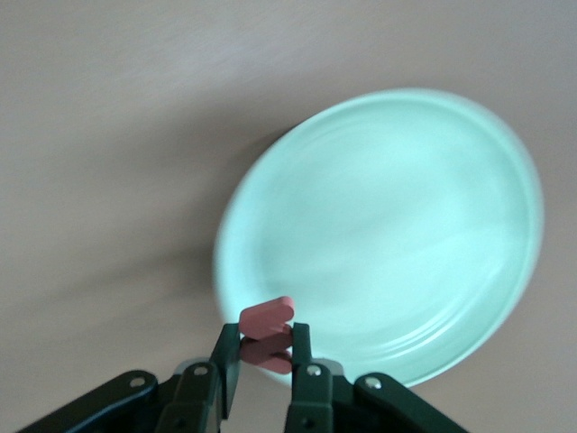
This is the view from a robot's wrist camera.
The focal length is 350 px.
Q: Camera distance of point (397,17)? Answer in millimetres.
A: roughly 188 millimetres
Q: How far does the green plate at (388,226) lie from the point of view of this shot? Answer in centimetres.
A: roughly 22.3 centimetres
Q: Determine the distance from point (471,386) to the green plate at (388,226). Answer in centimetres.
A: roughly 17.1 centimetres
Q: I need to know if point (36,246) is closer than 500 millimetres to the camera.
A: yep
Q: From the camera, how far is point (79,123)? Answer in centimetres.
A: roughly 18.7 centimetres
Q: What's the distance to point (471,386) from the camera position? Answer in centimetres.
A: roughly 28.5 centimetres
